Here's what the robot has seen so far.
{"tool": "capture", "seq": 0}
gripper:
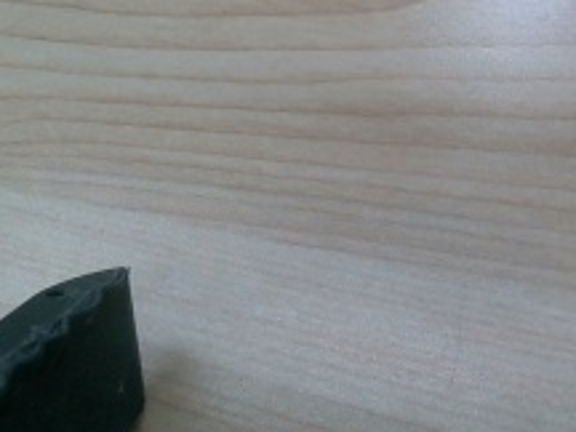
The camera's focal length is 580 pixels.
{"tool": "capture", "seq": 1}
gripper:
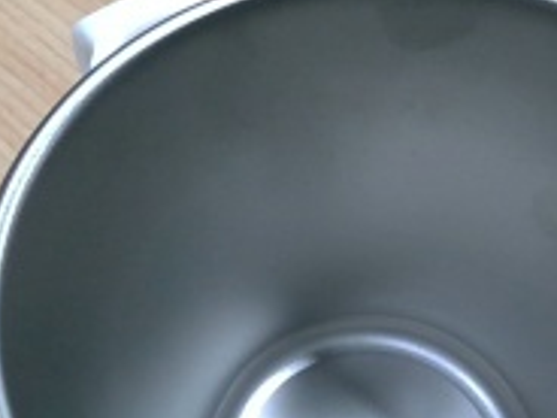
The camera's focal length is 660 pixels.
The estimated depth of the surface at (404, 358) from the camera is 13.0 cm.
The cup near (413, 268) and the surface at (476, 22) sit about 4.9 cm from each other.
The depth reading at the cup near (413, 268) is 11.7 cm.
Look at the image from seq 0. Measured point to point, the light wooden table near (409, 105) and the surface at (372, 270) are 3.9 cm apart.
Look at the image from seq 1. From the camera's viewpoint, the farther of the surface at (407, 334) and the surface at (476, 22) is the surface at (407, 334).
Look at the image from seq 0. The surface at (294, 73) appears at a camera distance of 13.0 cm.
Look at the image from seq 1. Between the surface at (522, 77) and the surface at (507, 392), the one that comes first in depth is the surface at (522, 77).
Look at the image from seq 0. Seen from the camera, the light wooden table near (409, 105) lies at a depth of 12.2 cm.
